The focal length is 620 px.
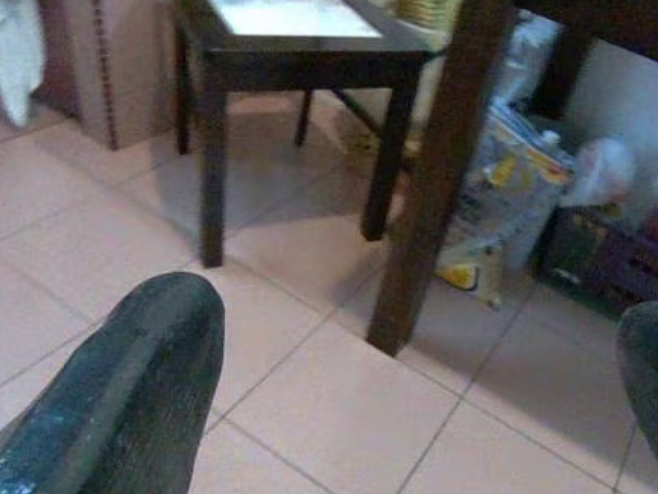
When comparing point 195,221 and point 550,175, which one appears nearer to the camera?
point 550,175

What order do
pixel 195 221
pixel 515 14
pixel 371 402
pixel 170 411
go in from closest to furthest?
pixel 170 411 → pixel 515 14 → pixel 371 402 → pixel 195 221

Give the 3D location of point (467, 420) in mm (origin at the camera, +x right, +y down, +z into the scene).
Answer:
(219, 274, 957)

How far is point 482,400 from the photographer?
98.9 centimetres

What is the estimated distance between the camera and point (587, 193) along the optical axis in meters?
1.12

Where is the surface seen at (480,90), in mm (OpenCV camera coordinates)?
(181, -186, 731)

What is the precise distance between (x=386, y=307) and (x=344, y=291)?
16.0cm

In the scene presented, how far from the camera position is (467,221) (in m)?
1.13

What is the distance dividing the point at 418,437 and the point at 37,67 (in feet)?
3.37

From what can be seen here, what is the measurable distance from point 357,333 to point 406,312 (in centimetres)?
12.1

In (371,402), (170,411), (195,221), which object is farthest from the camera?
(195,221)

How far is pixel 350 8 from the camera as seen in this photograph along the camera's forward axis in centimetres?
111.9

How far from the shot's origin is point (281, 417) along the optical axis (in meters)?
0.92

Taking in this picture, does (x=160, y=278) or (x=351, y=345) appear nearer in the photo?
(x=160, y=278)

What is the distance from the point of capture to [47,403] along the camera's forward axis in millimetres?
66

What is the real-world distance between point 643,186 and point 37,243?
3.752 ft

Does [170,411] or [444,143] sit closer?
[170,411]

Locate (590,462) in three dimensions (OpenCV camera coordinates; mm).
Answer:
(410, 339, 926)

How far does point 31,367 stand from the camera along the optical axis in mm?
919

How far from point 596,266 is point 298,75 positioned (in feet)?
2.24

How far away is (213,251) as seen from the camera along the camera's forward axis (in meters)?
1.11

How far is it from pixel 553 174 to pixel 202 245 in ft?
1.99

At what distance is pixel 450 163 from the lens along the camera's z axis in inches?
31.66
